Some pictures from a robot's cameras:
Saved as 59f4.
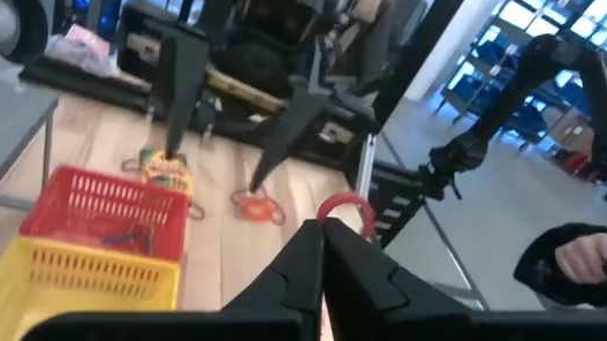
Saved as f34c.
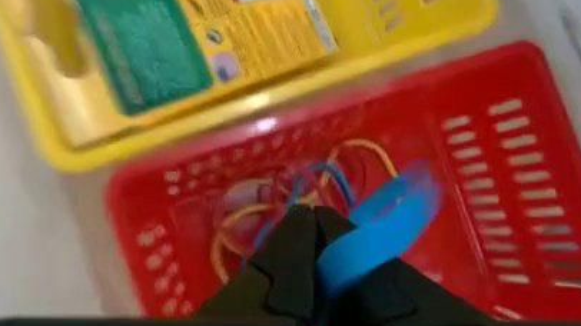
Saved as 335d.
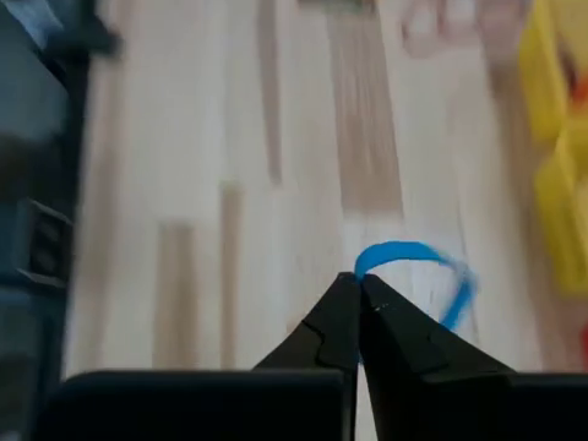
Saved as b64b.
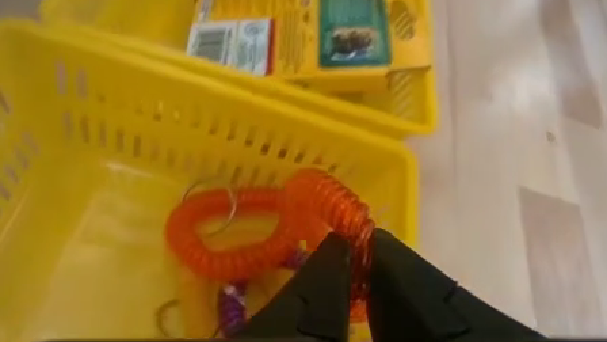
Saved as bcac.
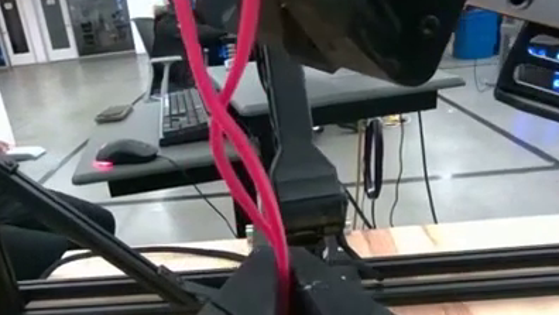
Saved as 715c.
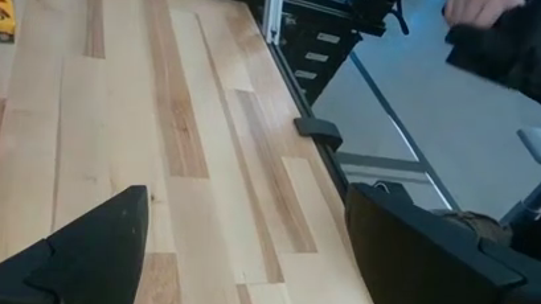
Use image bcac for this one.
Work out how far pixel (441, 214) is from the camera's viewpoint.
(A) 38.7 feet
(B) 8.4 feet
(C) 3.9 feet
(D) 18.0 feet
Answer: B
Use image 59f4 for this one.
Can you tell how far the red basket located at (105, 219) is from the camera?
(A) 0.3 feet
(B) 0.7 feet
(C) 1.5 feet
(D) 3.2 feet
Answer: C
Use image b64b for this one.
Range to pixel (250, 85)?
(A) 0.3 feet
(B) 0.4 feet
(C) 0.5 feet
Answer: C
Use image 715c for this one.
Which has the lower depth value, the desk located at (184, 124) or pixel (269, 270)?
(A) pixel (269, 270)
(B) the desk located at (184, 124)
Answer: A
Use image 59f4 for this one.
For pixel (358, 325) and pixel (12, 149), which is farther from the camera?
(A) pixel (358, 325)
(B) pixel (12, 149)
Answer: B
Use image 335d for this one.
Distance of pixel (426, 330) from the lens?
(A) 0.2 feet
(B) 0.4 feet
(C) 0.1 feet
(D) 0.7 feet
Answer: A
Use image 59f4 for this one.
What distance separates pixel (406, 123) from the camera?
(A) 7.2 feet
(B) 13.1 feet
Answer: B
